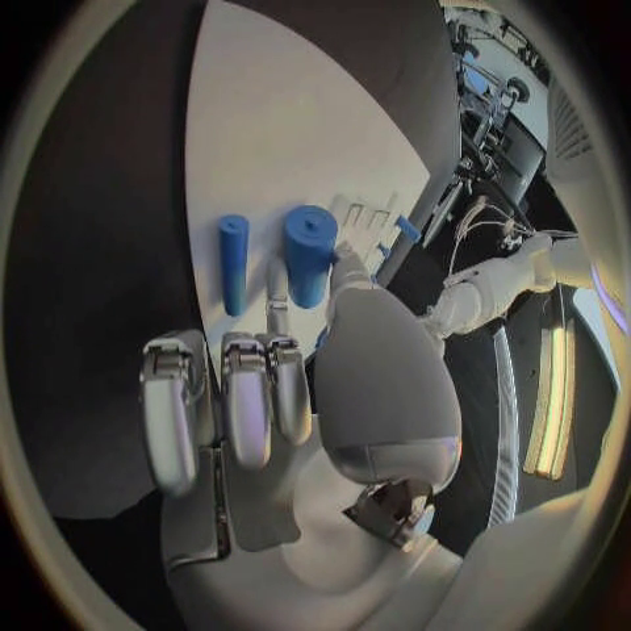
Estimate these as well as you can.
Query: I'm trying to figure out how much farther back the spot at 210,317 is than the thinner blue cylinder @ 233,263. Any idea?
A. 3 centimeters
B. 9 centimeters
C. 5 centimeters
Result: A
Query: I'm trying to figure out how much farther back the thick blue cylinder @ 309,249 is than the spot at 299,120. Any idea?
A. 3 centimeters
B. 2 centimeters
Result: A
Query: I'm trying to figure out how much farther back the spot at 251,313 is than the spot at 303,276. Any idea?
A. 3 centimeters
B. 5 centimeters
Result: A
